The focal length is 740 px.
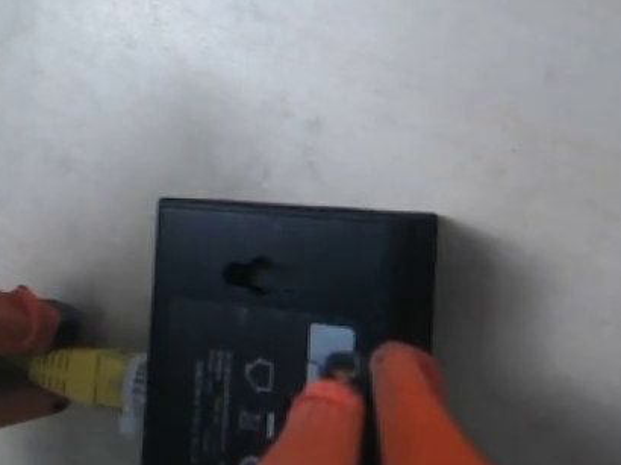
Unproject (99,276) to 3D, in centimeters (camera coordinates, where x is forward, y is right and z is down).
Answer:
(19.2, -5.2, 1.1)

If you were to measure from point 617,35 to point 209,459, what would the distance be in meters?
0.11

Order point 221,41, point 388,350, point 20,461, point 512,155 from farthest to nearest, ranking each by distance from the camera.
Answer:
point 20,461, point 221,41, point 512,155, point 388,350

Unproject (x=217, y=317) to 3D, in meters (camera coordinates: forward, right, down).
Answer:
(0.139, -0.017, 0.015)

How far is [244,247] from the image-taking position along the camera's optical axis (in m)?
0.14

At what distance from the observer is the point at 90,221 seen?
0.19 metres

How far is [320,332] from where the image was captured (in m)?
0.13

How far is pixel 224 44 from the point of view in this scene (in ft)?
0.57

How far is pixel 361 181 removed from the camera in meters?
0.16

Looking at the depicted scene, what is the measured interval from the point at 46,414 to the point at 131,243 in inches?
1.77

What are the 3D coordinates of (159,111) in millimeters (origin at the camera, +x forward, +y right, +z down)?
(183, -36, -29)

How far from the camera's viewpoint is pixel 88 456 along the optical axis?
194 millimetres

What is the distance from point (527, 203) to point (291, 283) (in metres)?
0.05

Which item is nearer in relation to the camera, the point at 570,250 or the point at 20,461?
the point at 570,250

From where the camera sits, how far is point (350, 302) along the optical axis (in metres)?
0.13

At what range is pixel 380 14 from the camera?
154mm

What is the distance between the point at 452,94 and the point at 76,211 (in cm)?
10.2

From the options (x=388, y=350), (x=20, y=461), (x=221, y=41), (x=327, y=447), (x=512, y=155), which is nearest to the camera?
(x=327, y=447)

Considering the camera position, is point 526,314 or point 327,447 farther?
point 526,314

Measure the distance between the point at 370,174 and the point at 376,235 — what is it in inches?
1.31

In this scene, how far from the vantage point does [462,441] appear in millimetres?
89

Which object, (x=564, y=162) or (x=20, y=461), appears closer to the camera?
(x=564, y=162)

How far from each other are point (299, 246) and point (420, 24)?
0.178ft
